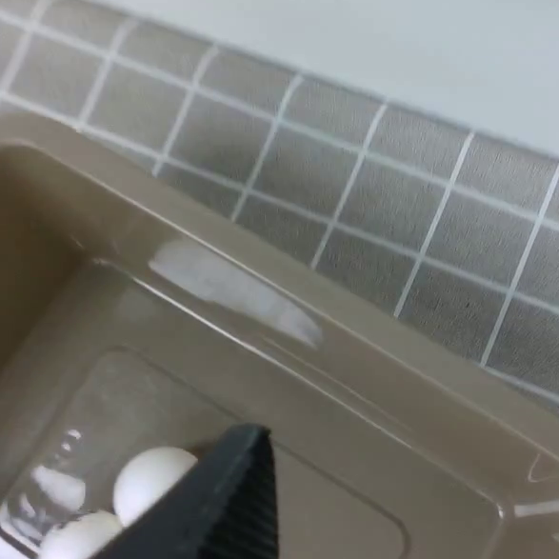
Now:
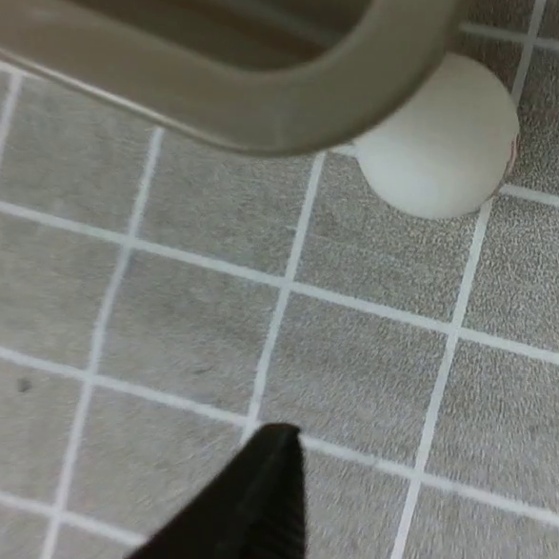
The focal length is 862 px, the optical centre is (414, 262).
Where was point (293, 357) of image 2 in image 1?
out of view
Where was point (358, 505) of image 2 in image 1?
out of view
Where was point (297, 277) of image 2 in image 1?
out of view
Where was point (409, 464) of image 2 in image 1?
out of view
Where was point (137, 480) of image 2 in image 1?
out of view
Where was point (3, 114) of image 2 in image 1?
out of view
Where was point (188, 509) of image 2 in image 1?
on the gripper
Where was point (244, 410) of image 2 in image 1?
out of view
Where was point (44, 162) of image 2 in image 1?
out of view
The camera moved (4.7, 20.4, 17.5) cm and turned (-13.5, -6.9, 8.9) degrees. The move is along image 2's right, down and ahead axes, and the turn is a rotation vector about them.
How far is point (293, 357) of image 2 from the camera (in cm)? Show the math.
Same point in image 1: out of view, so can't triangulate
Estimated depth ≈ 23.4 cm
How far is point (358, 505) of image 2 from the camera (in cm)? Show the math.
Same point in image 1: out of view, so can't triangulate
Estimated depth ≈ 23.0 cm
